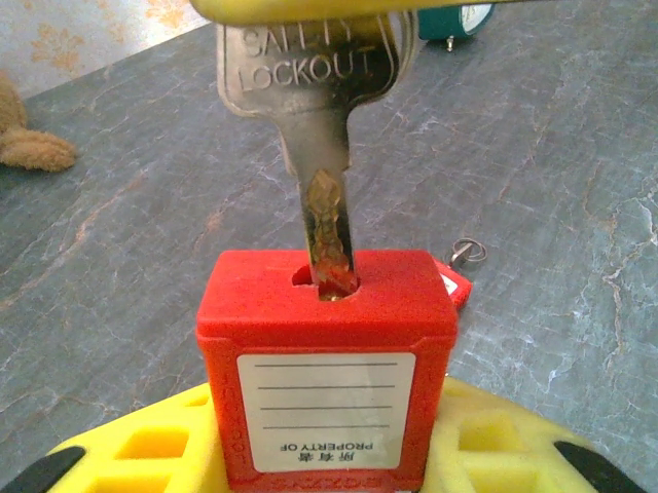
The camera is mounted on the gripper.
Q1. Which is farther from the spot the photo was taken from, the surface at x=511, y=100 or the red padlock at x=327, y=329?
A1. surface at x=511, y=100

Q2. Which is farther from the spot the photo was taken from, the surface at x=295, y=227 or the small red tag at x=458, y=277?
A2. surface at x=295, y=227

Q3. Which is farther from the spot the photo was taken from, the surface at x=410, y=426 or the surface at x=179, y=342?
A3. surface at x=179, y=342

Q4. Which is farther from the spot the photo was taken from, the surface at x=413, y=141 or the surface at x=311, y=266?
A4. surface at x=413, y=141

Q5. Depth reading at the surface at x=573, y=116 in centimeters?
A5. 34.5

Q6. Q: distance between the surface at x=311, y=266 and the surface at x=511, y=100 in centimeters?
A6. 37.8

